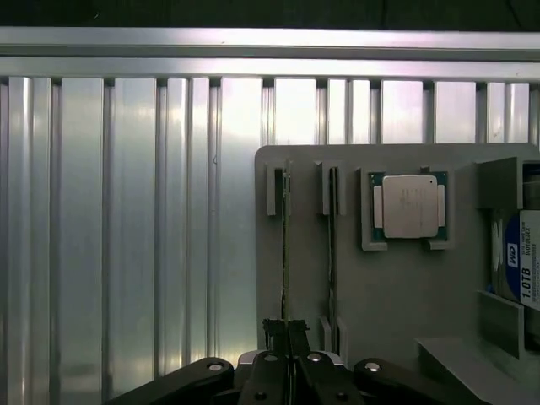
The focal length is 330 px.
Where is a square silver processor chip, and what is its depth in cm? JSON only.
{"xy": [409, 196], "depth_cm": 22.6}
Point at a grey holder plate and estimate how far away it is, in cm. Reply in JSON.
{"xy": [403, 293], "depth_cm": 23.9}
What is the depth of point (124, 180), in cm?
24.6
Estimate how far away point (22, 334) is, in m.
0.247
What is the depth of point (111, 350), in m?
0.247
